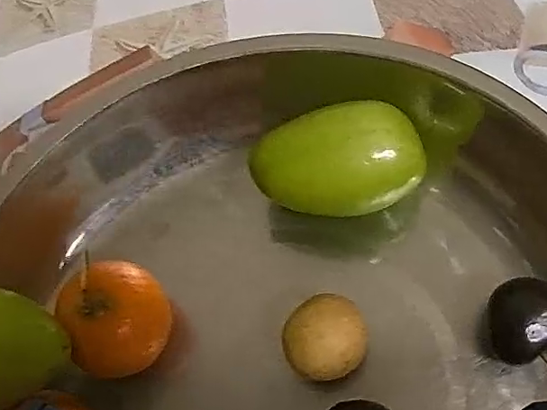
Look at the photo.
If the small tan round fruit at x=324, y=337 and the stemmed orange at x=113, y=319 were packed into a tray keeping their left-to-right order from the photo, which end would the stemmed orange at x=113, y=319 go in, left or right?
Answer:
Left
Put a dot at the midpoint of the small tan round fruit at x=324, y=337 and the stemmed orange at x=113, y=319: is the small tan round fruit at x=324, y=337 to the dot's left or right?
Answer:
Right
